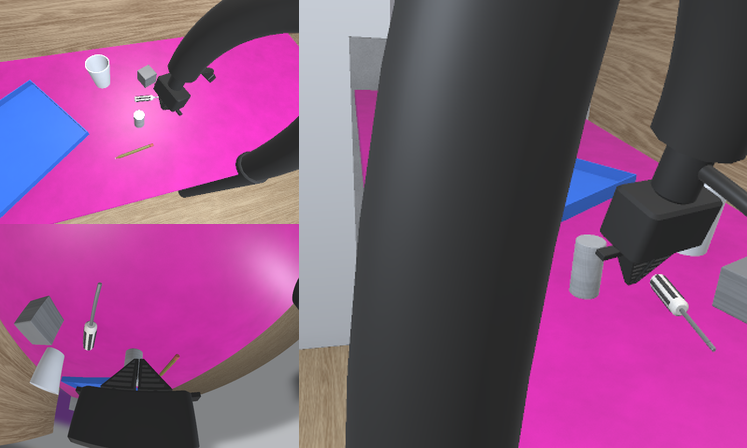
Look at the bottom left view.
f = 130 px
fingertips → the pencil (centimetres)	13
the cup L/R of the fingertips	left
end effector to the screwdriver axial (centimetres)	3
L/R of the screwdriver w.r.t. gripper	left
